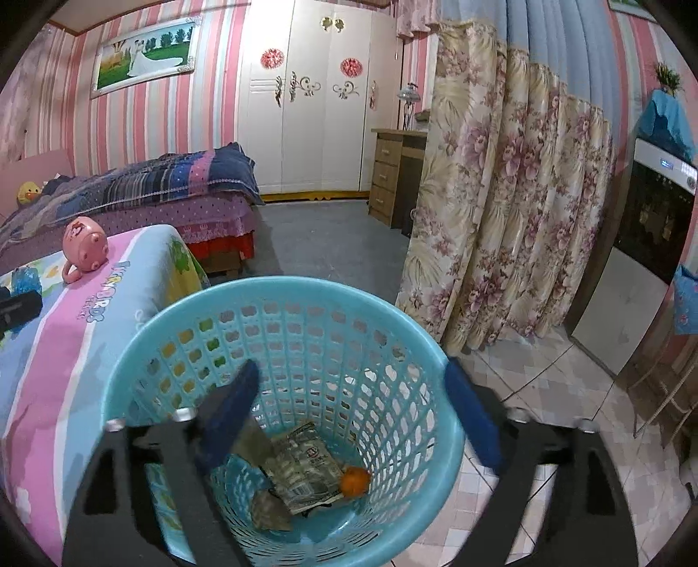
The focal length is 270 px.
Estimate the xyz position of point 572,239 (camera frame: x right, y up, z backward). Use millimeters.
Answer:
(767, 161, -679)

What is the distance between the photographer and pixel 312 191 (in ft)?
8.12

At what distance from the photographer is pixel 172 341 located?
197 mm

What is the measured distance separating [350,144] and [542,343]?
232.6cm

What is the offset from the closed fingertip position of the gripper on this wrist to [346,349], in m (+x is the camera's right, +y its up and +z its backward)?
(-0.004, -0.027, -0.138)

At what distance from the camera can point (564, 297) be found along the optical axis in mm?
793

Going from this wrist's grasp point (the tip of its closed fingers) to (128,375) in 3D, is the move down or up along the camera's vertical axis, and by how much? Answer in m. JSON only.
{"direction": "down", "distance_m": 0.029}

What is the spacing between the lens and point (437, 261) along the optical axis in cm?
59.9

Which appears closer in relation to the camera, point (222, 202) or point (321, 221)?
point (222, 202)

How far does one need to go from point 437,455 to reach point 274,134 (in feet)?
8.26

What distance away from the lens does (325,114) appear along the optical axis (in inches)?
83.66

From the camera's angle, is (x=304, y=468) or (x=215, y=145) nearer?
(x=304, y=468)

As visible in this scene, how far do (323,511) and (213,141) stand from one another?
10.265 feet

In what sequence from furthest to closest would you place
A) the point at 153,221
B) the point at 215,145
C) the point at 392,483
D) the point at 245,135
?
the point at 215,145 > the point at 245,135 > the point at 153,221 > the point at 392,483

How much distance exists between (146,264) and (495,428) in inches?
15.91

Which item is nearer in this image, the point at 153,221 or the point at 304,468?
the point at 304,468

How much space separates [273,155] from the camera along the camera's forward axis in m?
2.15

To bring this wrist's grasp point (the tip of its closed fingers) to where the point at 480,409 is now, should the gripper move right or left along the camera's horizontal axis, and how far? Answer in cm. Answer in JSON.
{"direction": "right", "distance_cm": 4.2}

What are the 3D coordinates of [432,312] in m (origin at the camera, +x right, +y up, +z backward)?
(0.212, -0.067, -0.667)

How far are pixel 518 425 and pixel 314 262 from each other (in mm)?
1388

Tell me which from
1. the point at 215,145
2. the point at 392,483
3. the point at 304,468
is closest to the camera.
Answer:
the point at 392,483

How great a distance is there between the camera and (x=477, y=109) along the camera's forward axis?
40.1cm

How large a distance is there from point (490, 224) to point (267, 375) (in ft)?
1.93

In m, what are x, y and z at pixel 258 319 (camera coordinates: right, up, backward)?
(-0.094, -0.034, -0.264)

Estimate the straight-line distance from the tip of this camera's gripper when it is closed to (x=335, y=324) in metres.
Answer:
0.13

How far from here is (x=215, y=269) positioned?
3.648 ft

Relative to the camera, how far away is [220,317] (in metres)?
0.24
